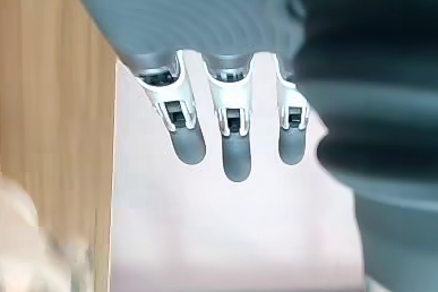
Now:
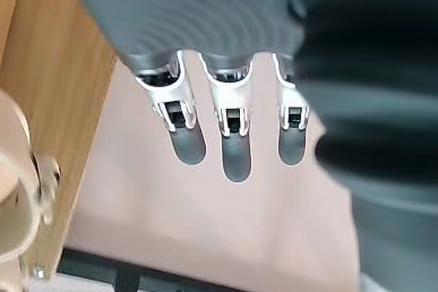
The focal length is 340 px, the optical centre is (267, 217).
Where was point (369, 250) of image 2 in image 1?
on the gripper
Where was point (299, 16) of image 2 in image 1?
on the gripper
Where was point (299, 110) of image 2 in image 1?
on the gripper
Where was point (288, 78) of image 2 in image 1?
on the gripper
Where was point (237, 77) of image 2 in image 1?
on the gripper
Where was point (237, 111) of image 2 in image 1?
on the gripper
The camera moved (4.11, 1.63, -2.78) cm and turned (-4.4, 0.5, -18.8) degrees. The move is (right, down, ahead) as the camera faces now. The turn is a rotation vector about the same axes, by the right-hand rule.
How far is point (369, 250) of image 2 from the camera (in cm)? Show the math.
Same point in image 1: it moves with the camera, so can't triangulate
Depth ≈ 6.1 cm
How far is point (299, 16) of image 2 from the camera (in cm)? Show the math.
Same point in image 1: it moves with the camera, so can't triangulate
Depth ≈ 6.1 cm
